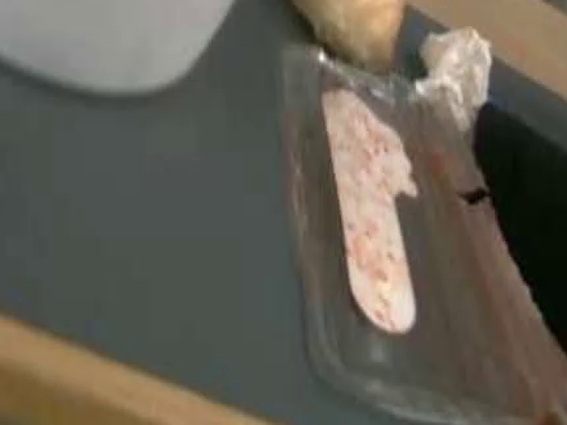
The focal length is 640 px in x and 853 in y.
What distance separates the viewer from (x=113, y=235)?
0.253 m

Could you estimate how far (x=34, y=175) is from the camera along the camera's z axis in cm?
24.7

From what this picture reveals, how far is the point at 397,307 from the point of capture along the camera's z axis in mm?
327

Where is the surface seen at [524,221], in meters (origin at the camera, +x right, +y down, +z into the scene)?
(0.040, 0.001, 0.117)

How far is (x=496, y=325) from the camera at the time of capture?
365 mm

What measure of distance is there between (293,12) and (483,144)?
0.346 m

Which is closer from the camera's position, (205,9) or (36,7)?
(36,7)

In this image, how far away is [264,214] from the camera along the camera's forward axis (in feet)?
1.034

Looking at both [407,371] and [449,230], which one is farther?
[449,230]

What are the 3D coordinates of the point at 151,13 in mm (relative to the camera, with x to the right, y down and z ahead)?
(-57, -65, 267)

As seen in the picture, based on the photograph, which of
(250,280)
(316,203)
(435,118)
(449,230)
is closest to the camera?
(250,280)

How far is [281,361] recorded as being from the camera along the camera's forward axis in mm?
269

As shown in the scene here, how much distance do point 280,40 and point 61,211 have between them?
0.218 metres

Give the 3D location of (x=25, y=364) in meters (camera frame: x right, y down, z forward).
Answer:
(-0.086, 0.038, 0.206)

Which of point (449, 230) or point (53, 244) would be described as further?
point (449, 230)

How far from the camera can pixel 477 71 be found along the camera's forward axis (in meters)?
0.493

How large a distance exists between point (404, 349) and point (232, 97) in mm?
133

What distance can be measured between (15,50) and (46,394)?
0.116 metres

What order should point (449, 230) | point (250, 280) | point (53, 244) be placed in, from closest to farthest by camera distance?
point (53, 244) < point (250, 280) < point (449, 230)

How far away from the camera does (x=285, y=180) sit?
0.339 m

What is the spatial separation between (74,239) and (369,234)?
6.36 inches

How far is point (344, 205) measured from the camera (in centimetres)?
34.8

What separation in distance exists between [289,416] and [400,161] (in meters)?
0.177
